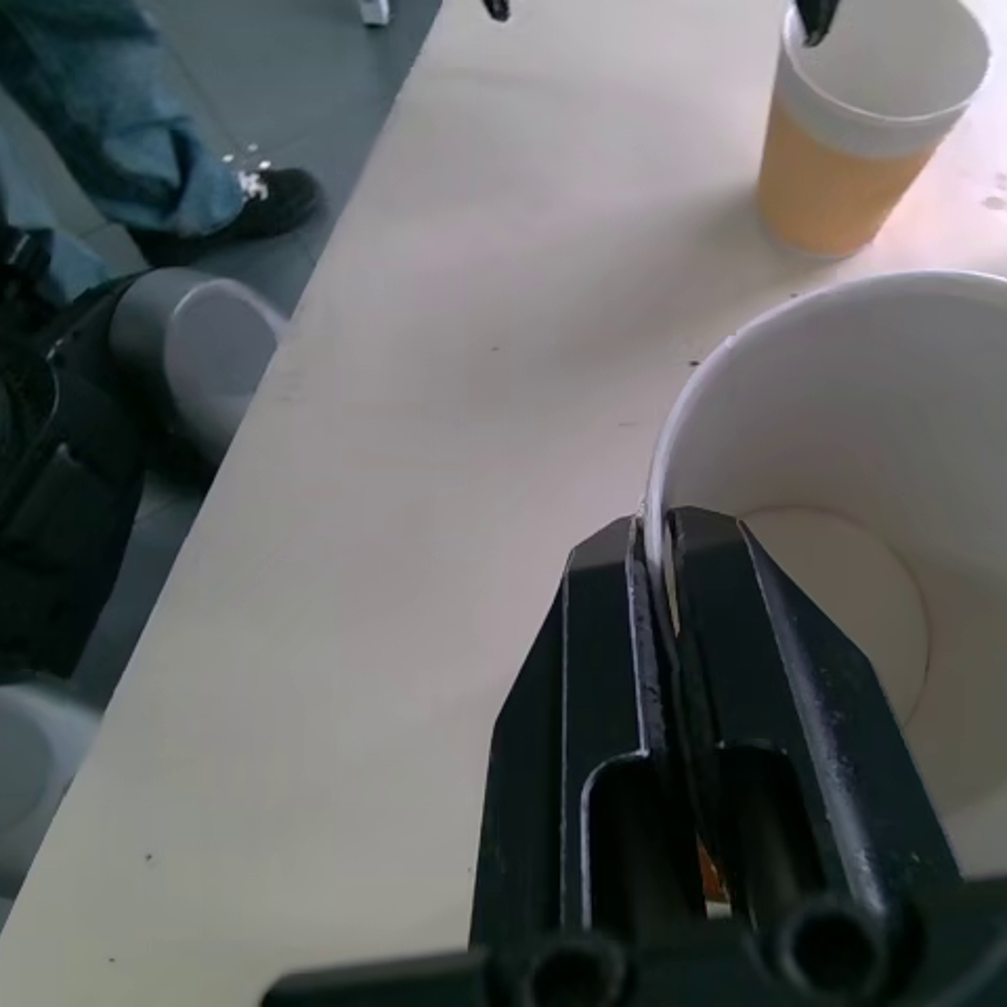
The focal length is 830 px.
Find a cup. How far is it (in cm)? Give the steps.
Location: (865, 103)
Edges: (769, 109), (942, 136)
Size in pixels = √((942 − 769)² + (136 − 109)²) = 175 px
Actual size ≈ 6.0 cm
Depth = focal length × actual size / size in pixels = 830 × 6.0 / 175 = 28.5 cm
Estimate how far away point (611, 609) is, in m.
0.074
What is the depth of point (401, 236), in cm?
33.5
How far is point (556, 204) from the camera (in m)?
0.349
